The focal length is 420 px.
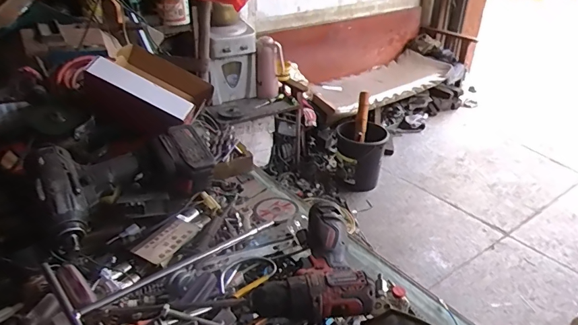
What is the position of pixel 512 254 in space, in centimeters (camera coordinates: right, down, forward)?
(116.1, 47.8, 216.5)

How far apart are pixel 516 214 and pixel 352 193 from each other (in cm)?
96.2

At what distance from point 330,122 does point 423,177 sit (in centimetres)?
72.7

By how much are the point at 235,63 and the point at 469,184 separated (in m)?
1.68

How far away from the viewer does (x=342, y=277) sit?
502 mm

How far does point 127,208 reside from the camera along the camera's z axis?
2.052 feet

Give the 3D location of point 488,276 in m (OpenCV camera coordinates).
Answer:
(0.966, 0.553, 2.016)

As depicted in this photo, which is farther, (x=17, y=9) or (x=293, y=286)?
(x=17, y=9)

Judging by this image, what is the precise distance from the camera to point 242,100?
238.0cm

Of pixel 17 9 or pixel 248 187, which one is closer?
pixel 248 187

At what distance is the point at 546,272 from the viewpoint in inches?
81.65

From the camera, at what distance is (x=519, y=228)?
7.764 feet

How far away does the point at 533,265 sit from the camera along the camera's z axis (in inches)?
83.37

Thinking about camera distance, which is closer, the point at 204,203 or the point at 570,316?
the point at 204,203

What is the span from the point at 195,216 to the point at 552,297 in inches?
74.61

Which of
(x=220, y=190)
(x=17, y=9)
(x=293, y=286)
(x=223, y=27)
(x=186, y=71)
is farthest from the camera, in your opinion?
(x=223, y=27)

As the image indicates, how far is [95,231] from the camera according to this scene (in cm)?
63.6

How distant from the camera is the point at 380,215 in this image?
7.790 ft

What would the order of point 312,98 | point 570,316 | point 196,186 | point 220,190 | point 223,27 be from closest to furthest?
1. point 196,186
2. point 220,190
3. point 570,316
4. point 223,27
5. point 312,98

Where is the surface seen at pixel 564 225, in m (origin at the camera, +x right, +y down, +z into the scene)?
(1.563, 0.358, 2.366)

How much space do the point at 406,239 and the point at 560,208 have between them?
102.8 cm

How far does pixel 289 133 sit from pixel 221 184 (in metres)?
1.69

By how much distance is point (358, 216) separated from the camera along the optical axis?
237.0 centimetres
